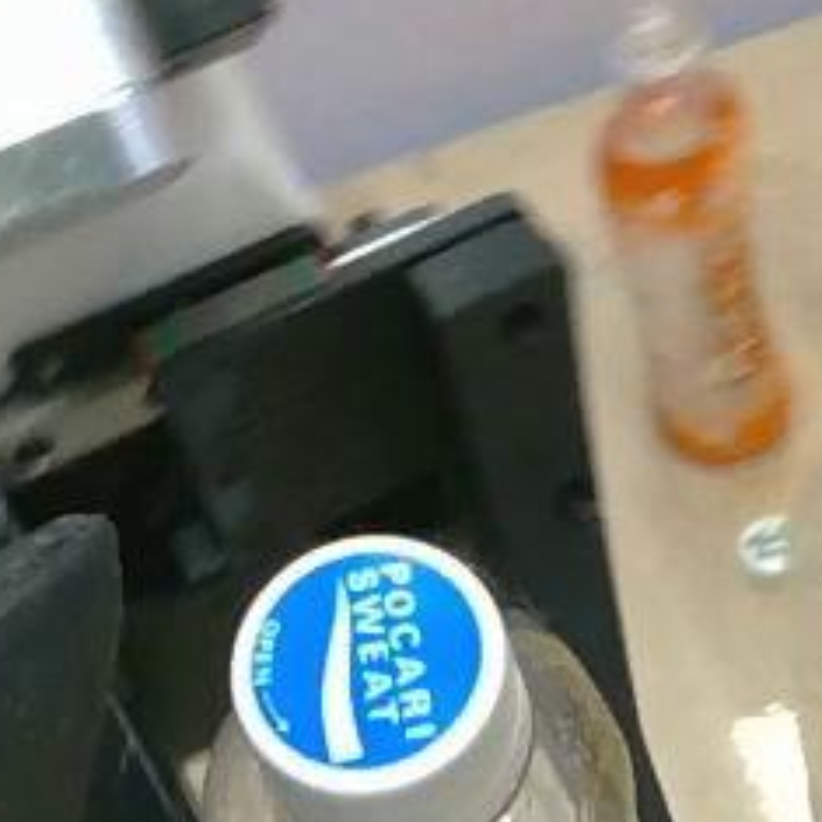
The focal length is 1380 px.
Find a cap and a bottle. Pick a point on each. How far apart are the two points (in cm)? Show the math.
Cap: at (379, 701), depth ≈ 14.0 cm
Bottle: at (421, 781), depth ≈ 13.7 cm
Gap across the image ≈ 0.9 cm
Depth gap = 14.0 - 13.7 = 0.3 cm
Straight-line distance = √(gap across the image² + depth gap²) = √(0.9² + 0.3²) = 0.9 cm
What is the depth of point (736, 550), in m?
0.59
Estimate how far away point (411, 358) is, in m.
0.21
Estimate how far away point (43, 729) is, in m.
0.12
